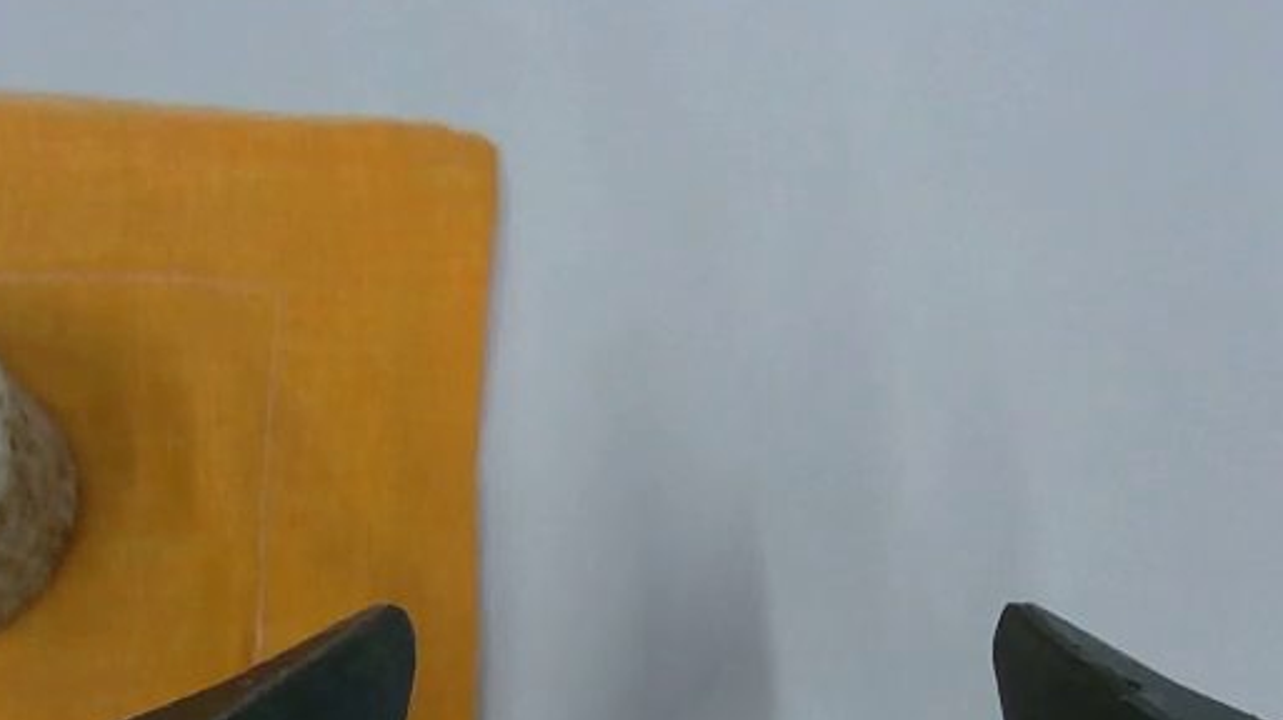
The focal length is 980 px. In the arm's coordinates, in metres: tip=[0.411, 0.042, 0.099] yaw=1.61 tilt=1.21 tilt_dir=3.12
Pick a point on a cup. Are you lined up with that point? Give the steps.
Cup: pixel (3, 466)
Where the gripper would land, going straight down: (647, 698)
Gap right in the picture ≈ -0.122 m
Gap up in the picture ≈ 0.032 m
Picture right, in the arm's axes = (cos(yaw), sin(yaw)) = (cos(1.61), sin(1.61)) = (-0.039, 0.999)
Picture up, in the arm's axes = (-sin(yaw), cos(yaw)) = (-0.999, -0.039)
Move = gap right × picture right + gap up × picture up = -0.122 × (-0.039, 0.999) + 0.032 × (-0.999, -0.039) = (-0.027, -0.123) m
Goal = tip + move = (0.411, 0.042) + (-0.027, -0.123) = (0.384, -0.081) m
Distance to move = √((-0.027)² + (-0.123)²) = 0.126 m
Lined up (within 0.02 m)? 0.126 ≥ 0.02, so no
